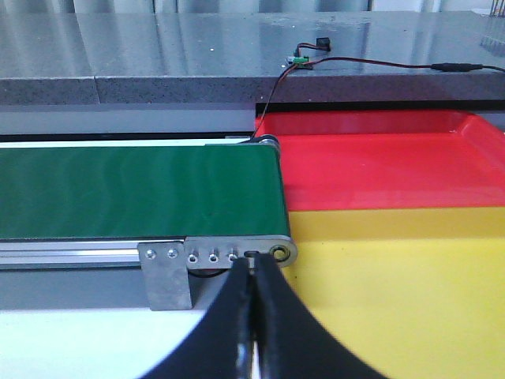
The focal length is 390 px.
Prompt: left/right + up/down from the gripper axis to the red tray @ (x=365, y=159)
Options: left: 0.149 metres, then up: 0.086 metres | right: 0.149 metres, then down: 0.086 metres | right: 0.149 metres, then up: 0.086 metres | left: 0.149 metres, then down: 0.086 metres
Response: right: 0.149 metres, then down: 0.086 metres

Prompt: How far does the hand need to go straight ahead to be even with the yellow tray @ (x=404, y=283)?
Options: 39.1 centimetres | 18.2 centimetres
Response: 18.2 centimetres

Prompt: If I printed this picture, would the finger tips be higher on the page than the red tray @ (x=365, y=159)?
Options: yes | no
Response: no

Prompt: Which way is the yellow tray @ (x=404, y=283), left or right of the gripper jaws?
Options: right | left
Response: right

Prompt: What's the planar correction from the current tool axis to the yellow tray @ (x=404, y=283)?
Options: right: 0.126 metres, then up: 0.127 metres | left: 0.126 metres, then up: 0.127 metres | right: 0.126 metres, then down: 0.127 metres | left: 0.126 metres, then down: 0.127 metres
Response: right: 0.126 metres, then down: 0.127 metres

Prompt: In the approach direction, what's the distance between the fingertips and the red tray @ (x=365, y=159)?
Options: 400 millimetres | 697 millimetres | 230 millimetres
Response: 400 millimetres

